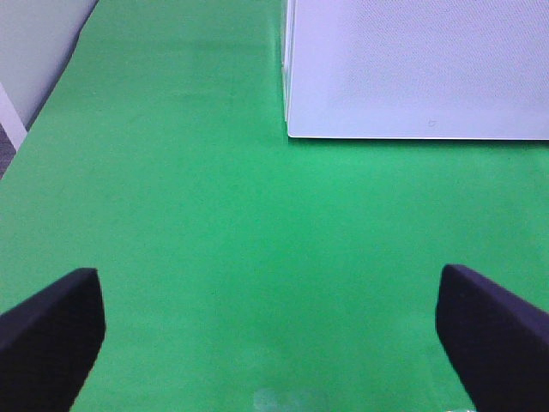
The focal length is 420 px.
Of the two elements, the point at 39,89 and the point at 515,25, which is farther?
the point at 39,89

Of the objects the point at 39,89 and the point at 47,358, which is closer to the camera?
the point at 47,358

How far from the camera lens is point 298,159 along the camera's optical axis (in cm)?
50.0

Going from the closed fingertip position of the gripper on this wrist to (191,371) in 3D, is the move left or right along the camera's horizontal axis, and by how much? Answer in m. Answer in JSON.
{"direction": "left", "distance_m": 0.065}

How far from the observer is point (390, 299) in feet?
1.25

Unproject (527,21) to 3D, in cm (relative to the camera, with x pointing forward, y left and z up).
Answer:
(41.1, -24.4, 15.9)

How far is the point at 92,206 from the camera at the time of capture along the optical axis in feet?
1.50

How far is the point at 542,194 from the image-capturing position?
460 millimetres

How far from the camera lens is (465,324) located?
0.350ft

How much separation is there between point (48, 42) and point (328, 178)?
18.91 inches

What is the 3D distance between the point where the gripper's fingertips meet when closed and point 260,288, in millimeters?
277

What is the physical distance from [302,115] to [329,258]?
0.548 feet

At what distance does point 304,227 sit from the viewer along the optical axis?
0.44 meters

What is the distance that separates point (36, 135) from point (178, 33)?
0.939 ft

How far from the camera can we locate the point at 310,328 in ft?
1.20

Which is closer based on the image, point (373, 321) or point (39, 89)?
point (373, 321)

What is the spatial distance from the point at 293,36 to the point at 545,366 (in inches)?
15.08

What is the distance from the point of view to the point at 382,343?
1.165ft

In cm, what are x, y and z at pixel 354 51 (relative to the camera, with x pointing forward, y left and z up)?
(42.8, -8.2, 13.6)

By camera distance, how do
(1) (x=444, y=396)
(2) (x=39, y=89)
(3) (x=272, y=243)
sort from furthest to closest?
(2) (x=39, y=89)
(3) (x=272, y=243)
(1) (x=444, y=396)

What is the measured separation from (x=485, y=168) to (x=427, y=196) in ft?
0.28

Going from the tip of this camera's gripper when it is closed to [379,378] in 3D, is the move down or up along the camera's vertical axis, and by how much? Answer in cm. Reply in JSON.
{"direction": "down", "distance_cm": 11.9}

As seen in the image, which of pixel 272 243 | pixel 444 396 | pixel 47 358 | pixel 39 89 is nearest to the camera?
pixel 47 358

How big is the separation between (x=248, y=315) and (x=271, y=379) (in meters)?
0.06

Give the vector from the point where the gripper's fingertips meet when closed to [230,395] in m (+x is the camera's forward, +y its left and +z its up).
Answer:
(0.210, 0.033, -0.129)

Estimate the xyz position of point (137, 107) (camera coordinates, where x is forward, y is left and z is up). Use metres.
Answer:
(0.571, 0.182, 0.107)

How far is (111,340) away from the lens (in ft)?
1.19
